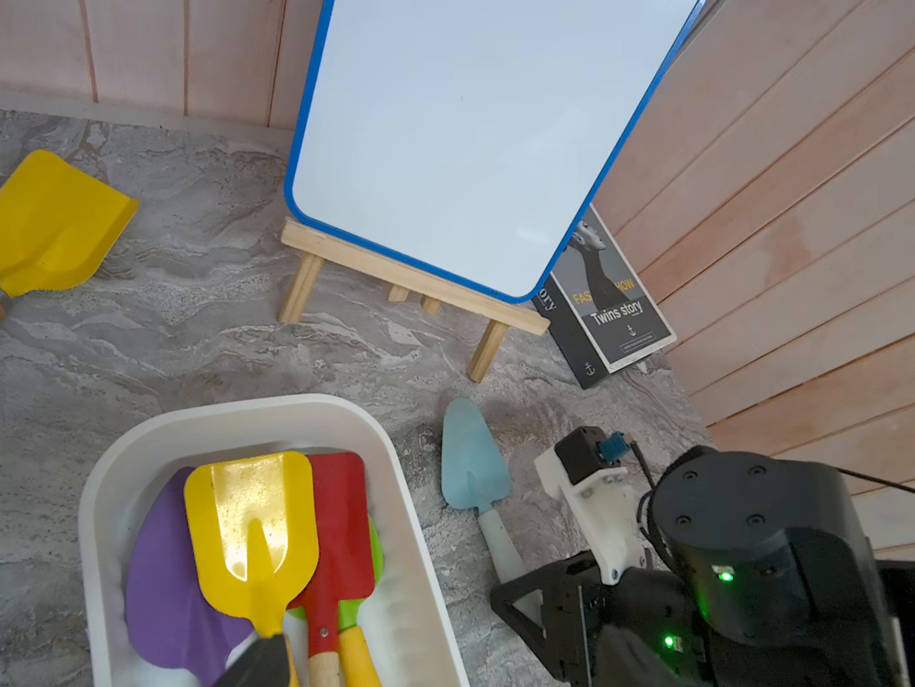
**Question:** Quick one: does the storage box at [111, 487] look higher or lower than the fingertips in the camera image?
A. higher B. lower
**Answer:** A

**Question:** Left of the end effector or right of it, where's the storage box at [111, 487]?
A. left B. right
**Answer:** A

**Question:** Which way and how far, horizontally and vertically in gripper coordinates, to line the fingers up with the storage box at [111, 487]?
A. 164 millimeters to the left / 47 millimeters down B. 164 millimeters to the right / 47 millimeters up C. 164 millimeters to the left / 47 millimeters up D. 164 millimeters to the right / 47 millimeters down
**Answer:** A

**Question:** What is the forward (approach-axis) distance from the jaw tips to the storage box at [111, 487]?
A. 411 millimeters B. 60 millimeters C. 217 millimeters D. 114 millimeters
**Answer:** D

